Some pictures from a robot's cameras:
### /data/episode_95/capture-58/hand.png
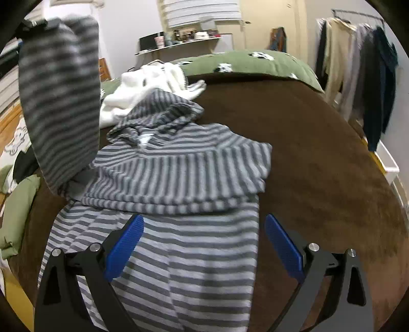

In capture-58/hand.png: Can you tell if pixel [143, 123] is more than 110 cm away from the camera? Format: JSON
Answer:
{"answer": false}
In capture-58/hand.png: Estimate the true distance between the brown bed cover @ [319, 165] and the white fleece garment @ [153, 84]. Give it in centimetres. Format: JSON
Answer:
{"answer_cm": 60.0}
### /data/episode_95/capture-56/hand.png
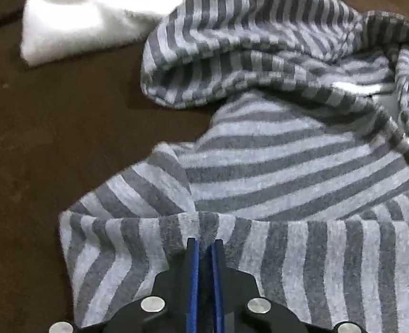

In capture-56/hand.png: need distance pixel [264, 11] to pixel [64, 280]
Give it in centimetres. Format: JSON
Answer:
{"answer_cm": 31.8}
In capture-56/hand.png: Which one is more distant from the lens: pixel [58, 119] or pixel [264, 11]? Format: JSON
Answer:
{"answer": "pixel [264, 11]"}
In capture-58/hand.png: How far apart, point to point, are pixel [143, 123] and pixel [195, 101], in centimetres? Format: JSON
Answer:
{"answer_cm": 22.3}
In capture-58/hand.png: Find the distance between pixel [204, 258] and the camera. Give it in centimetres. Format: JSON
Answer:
{"answer_cm": 18.3}
